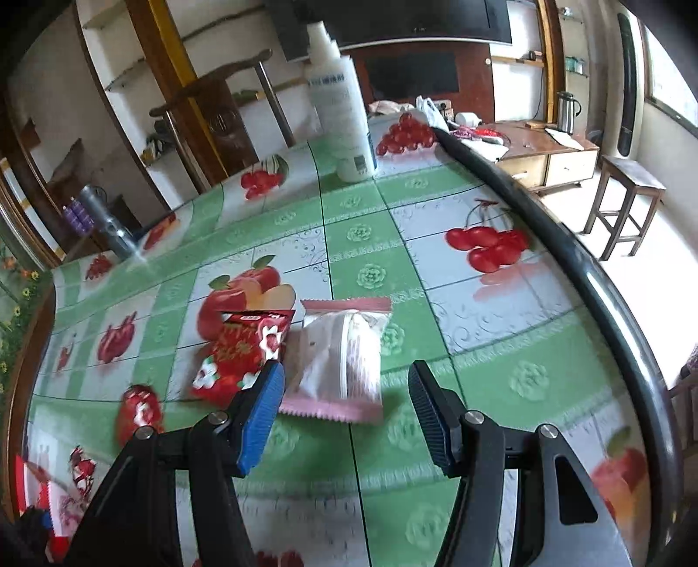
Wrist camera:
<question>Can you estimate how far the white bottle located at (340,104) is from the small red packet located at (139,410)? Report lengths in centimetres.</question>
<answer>Approx. 29.5 cm.</answer>
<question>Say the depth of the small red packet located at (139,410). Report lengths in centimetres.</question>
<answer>Approx. 12.5 cm.</answer>
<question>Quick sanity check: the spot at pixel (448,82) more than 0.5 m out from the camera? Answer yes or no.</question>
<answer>Yes.</answer>
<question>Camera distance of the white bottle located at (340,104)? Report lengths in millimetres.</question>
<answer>Approx. 204 mm.</answer>
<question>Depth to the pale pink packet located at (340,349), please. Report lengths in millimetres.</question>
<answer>Approx. 135 mm.</answer>
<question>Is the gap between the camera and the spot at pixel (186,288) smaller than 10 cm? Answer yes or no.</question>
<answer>No.</answer>
